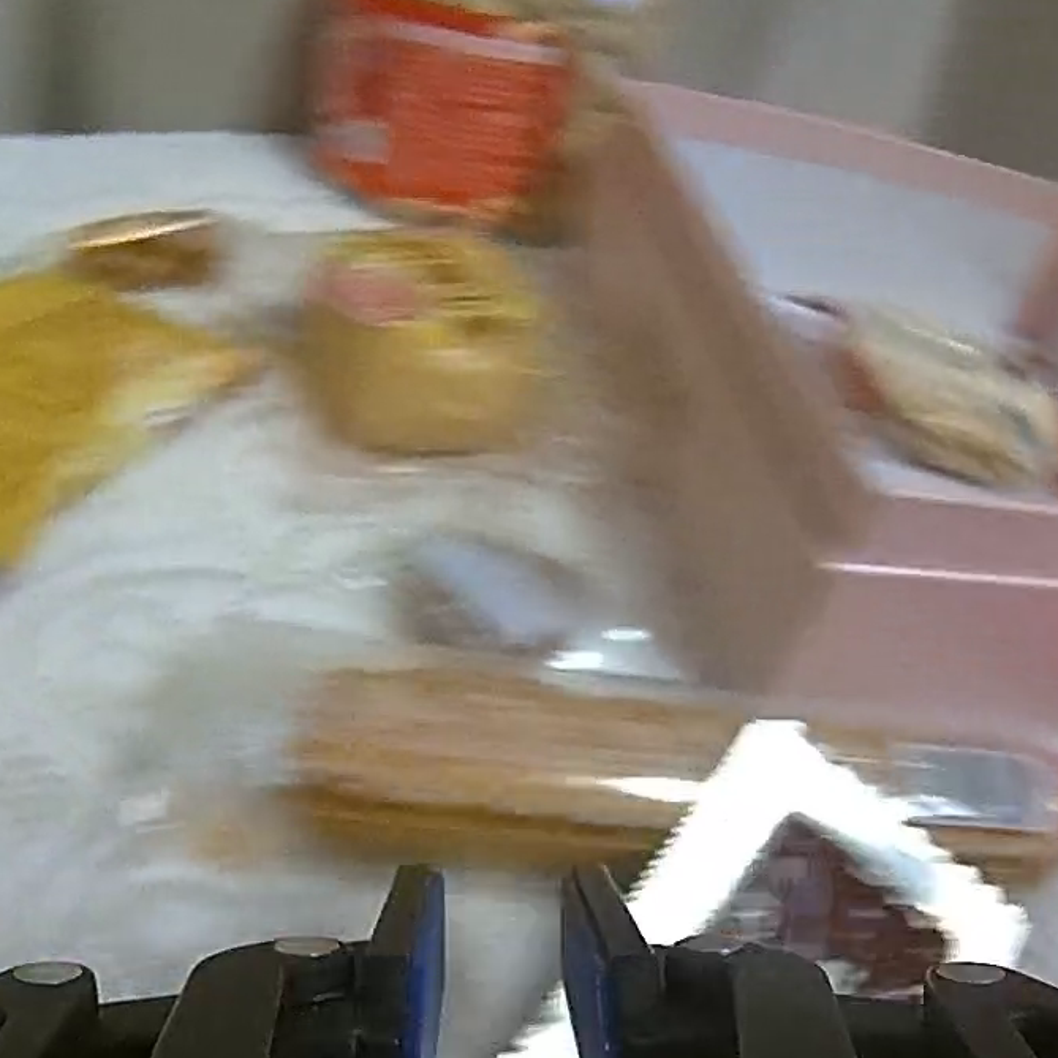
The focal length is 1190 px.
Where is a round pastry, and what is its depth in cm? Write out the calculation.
Position in the image: (426, 339)
Edges: (294, 343), (555, 343)
Size in the image = 555 − 294 = 261 px
Actual size ≈ 6.4 cm
Distance from the camera = focal length × actual size / size in the image = 1190 × 6.4 / 261 = 29.2 cm
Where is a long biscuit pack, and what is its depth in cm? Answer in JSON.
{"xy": [571, 763], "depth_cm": 19.3}
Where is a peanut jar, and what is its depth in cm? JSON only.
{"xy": [473, 22], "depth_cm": 33.6}
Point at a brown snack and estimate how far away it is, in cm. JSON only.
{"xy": [807, 908], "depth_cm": 18.3}
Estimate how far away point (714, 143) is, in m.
0.351
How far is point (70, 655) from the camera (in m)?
0.225
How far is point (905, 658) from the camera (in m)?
0.229
